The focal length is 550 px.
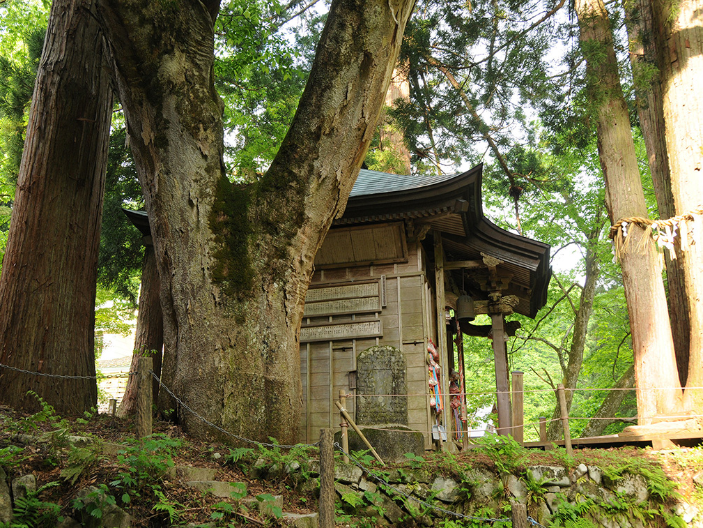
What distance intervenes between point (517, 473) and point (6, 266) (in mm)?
6199

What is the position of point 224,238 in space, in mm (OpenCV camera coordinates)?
(-1391, -284, 6043)

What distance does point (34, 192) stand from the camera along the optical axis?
6587 millimetres

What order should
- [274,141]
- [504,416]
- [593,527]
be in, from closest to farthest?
[593,527], [504,416], [274,141]

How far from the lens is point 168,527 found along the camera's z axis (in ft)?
12.6

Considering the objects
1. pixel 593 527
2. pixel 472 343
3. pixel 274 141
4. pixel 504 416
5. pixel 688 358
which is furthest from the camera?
pixel 472 343

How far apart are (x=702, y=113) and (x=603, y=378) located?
13.6 metres

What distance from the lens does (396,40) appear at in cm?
653

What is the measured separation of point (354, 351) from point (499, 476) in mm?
3170

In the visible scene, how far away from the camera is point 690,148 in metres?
7.36

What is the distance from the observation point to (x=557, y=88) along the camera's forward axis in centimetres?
1028

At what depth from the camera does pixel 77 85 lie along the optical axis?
7.26 metres

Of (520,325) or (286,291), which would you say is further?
(520,325)

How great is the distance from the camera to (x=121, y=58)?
6109mm

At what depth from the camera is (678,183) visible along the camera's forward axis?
7.51 metres

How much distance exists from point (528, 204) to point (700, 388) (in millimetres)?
14068

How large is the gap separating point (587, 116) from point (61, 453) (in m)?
8.69

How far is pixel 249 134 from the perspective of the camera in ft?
49.5

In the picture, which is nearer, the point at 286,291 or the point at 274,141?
the point at 286,291

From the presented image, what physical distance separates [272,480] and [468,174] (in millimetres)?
4984

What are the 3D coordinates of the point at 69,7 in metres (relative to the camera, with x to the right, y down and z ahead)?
(-3.79, -3.45, 7.43)

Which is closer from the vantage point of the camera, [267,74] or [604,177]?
[604,177]

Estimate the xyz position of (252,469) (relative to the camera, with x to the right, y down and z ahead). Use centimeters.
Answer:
(-96, 200, 536)
